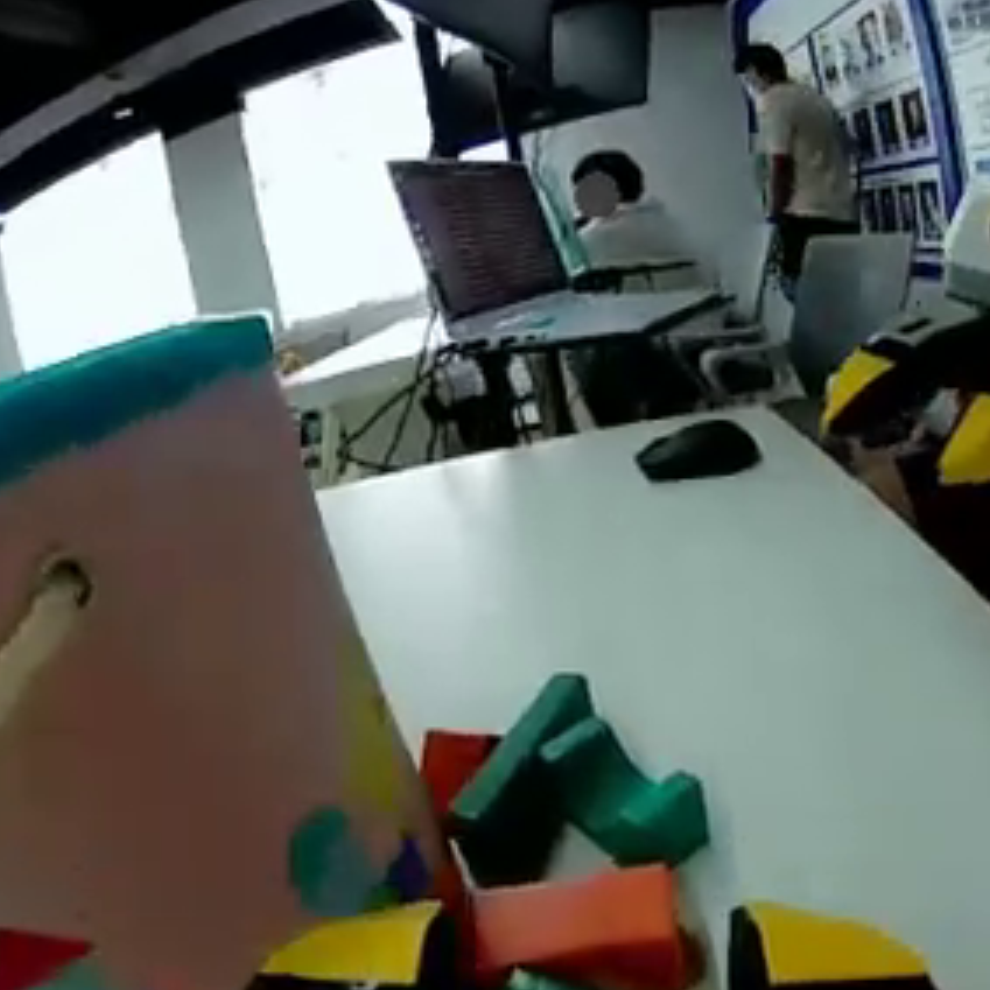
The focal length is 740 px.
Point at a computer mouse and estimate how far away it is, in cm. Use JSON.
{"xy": [708, 449], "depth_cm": 57.5}
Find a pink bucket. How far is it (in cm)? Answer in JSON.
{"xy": [22, 729], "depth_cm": 8.1}
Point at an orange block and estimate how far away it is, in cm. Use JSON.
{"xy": [606, 928], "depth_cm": 18.6}
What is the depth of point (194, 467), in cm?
10.7
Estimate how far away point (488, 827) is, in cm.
23.9
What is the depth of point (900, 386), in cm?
30.2
